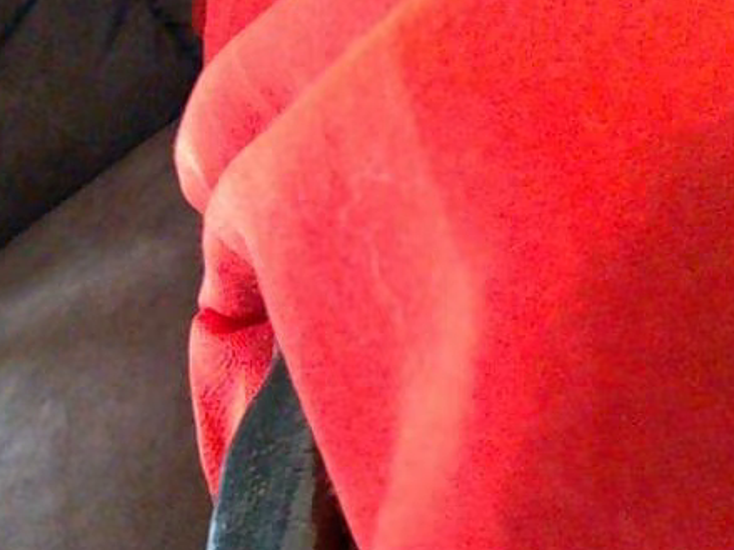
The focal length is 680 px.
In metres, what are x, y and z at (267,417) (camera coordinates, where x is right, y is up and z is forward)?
(-0.009, -0.014, 0.065)

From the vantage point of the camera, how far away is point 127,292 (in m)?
0.337

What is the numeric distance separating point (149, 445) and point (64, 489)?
4.5 centimetres

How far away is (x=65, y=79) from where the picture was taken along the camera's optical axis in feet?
1.571

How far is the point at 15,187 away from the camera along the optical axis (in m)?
0.497

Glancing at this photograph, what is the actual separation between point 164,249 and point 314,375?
30.7cm

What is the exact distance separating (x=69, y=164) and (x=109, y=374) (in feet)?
0.839

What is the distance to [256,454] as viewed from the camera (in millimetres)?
64

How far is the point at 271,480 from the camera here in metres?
0.061

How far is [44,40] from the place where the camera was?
471 mm

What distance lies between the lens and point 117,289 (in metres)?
0.344

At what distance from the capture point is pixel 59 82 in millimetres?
479

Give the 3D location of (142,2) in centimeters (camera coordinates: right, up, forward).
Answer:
(-16.2, 19.8, 47.8)

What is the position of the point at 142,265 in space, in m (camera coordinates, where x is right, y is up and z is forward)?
(-0.116, 0.005, 0.347)

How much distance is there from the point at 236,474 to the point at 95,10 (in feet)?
1.616

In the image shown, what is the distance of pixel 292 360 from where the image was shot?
61 mm

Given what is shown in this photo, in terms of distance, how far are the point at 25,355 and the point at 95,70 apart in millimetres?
234

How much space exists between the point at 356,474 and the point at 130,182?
41.0 centimetres
